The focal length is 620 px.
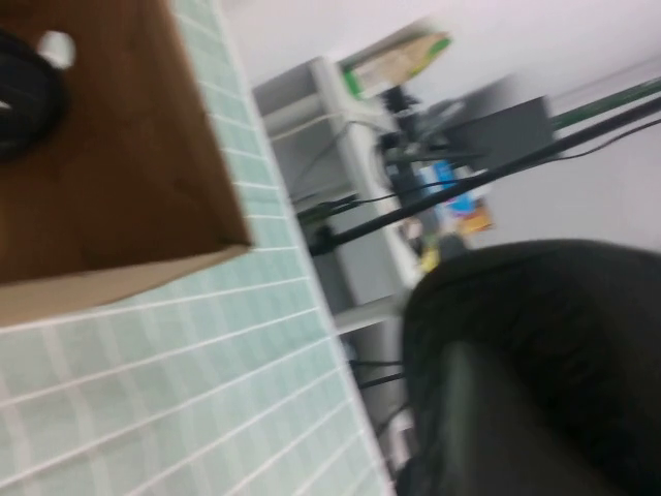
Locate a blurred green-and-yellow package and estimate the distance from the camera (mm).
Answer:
(398, 61), 1176 mm

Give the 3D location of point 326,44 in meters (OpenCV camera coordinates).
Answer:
(0.001, -0.373, 1.098)

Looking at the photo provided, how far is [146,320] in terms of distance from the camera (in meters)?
0.444

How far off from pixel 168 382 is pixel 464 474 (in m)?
0.396

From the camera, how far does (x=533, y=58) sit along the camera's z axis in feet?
5.089

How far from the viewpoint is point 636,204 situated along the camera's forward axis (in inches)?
79.59

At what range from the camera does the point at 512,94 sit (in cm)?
176.9

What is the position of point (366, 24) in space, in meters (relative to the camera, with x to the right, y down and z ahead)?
(0.068, -0.402, 1.081)

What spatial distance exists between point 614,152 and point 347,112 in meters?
1.254

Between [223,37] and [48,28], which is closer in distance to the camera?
[48,28]

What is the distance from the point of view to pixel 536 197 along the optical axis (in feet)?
6.954

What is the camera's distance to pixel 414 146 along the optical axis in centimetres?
138.8

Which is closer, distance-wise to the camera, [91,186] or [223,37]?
[91,186]

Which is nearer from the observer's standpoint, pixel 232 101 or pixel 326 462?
pixel 326 462

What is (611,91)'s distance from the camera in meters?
2.124

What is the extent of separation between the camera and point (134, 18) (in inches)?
15.05

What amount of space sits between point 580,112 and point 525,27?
0.932m

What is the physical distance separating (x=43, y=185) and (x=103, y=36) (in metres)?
0.102
